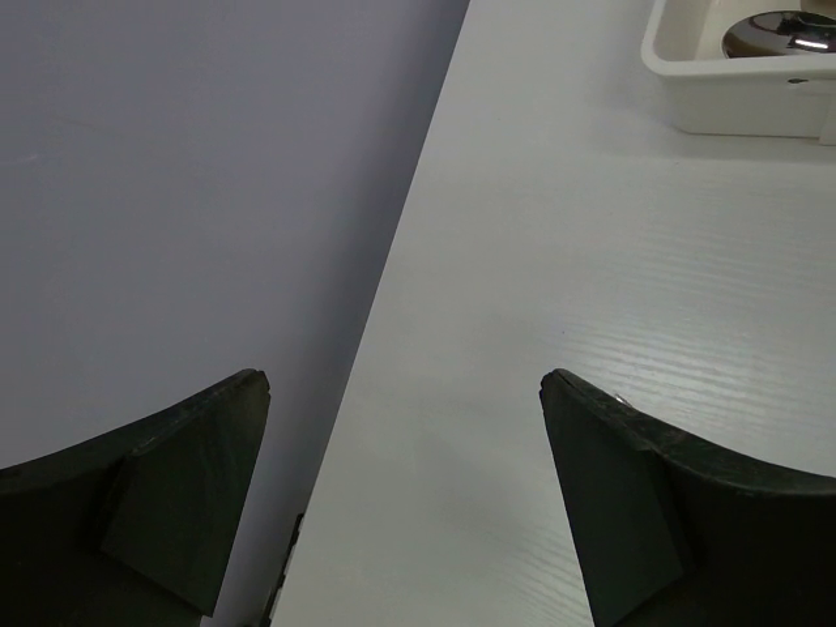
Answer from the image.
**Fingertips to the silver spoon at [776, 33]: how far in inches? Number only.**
8.9

